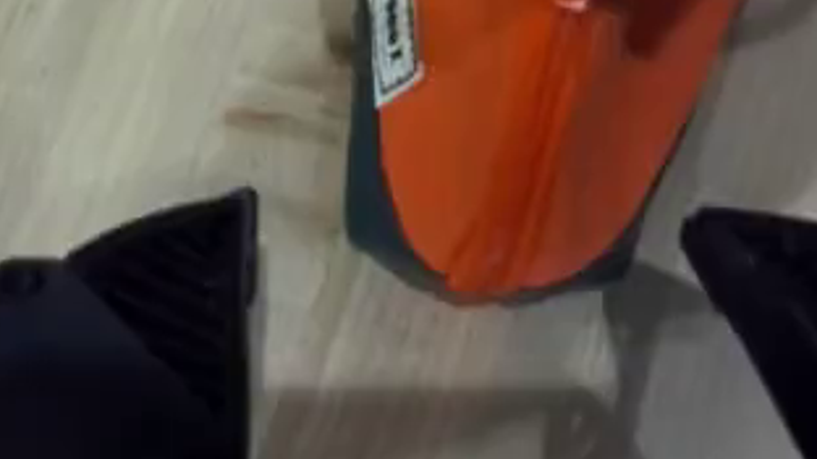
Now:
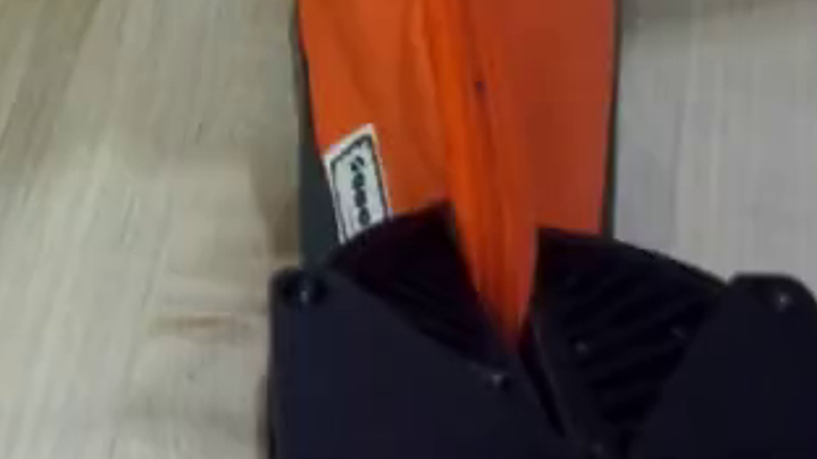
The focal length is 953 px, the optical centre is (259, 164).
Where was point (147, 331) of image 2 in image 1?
[217, 121]
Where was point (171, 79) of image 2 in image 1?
out of view
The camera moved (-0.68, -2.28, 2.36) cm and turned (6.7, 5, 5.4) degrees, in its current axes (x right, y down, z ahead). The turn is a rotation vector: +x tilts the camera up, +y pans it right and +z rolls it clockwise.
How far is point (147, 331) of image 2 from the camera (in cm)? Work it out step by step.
In image 1: (217, 121)
Lens distortion: small
With the camera's turn undone = (217, 121) rotated by (-6.7, -5, -5.4) degrees = (134, 241)
Disparity in y = 241 − 331 = -90 px
Pixels from centre = 241 − 164 = 77 px
Depth = (focal length × move down − pixels from centre × move ahead) ÷ disparity = (953 × (-2.28) − 77 × 2.36) ÷ (-90) = (-2172.84 − 181.72) ÷ (-90) = -2354.56 ÷ (-90) = 26.2 cm
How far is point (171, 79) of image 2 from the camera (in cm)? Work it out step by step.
In image 1: out of view, so can't triangulate
Depth ≈ 29.6 cm
